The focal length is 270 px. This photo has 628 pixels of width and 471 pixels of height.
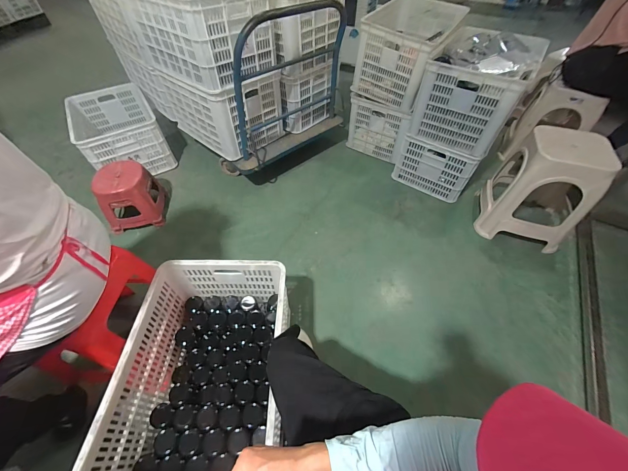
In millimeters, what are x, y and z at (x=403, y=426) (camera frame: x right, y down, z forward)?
(111, 237, 330)

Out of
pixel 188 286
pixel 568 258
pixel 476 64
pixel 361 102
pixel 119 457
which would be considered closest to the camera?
pixel 119 457

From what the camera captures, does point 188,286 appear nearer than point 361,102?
Yes

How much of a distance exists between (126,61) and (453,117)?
1.789m

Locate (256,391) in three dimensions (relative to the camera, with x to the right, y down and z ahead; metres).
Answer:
(-0.181, 0.493, 0.839)

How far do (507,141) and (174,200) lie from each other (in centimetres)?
203.8

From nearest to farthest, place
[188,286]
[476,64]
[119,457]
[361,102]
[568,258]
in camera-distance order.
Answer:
[119,457]
[188,286]
[476,64]
[568,258]
[361,102]

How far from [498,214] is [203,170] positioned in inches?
63.85

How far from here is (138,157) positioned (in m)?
1.476

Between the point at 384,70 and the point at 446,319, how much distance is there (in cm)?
125.4

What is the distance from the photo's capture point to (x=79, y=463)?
568mm

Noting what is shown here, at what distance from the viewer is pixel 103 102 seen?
64.38 inches

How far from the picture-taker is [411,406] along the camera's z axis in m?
0.903

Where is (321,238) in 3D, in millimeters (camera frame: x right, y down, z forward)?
(41, 16, 1367)

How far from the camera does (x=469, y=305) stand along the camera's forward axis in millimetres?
1129

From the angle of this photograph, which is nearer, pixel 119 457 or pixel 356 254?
pixel 119 457

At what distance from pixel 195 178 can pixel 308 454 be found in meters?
1.595

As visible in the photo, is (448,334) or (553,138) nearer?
(448,334)

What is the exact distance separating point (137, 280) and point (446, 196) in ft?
4.897

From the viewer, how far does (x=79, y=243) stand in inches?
24.59

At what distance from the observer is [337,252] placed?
1339mm

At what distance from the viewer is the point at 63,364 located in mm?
957

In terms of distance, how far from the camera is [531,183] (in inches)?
44.25
